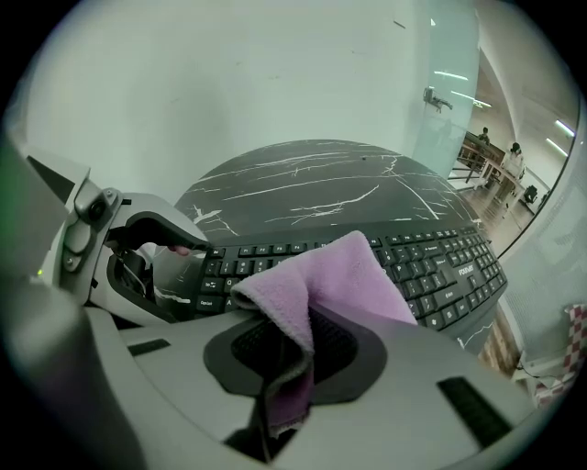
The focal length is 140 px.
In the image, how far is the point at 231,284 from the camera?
0.408ft

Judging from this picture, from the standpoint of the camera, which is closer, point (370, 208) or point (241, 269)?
point (241, 269)

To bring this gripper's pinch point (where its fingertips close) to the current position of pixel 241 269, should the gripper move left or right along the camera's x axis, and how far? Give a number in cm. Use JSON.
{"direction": "left", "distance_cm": 4.9}

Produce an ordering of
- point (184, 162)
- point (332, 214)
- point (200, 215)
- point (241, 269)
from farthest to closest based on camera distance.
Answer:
point (184, 162) → point (200, 215) → point (332, 214) → point (241, 269)

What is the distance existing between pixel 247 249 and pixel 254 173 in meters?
0.27

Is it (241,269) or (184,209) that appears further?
(184,209)

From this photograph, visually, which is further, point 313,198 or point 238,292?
point 313,198

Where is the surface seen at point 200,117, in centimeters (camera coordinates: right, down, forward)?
(-37.2, -44.7, 37.6)

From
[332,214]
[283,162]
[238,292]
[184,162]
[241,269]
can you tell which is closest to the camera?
[238,292]

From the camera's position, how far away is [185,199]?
11.79 inches

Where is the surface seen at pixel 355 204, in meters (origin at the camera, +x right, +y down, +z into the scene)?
(0.102, -0.051, 0.227)

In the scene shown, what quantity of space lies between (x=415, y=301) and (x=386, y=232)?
8.4cm

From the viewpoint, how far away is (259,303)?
0.08m

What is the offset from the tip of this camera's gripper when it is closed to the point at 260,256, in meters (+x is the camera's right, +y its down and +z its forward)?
(-0.032, -0.028, 0.038)

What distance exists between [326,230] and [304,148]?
0.44 meters

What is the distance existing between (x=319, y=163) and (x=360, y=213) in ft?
0.71

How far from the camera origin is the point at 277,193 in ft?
0.87

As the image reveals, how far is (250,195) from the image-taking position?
26.8 centimetres

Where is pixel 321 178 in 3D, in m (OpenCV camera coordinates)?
(0.055, -0.123, 0.295)

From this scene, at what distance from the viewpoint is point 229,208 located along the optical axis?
24.6cm

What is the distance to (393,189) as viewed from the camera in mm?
255

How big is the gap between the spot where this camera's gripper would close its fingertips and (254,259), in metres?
0.06

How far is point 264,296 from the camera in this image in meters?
0.08

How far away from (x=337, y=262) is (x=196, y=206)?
314 millimetres

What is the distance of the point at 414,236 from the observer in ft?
0.47

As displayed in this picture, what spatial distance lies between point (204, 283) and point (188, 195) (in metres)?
0.31

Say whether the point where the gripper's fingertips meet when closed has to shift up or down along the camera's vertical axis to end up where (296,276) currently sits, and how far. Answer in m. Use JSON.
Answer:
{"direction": "up", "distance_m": 0.020}
